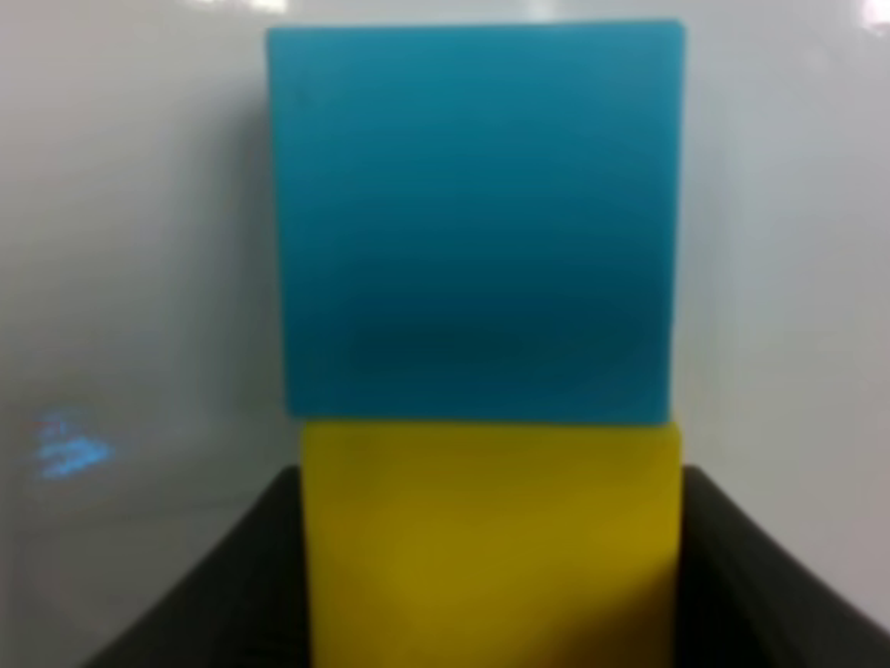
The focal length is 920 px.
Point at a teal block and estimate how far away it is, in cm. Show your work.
Pixel: (476, 176)
Edges: (279, 223), (675, 223)
Size in the image = 675 - 279 = 396 px
Real size: about 4.0 cm
Distance from the camera = focal length * real size / size in the image = 920 * 4.0 / 396 = 9.3 cm
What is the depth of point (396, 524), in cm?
10.0
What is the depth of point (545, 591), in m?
0.10
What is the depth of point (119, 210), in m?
0.14
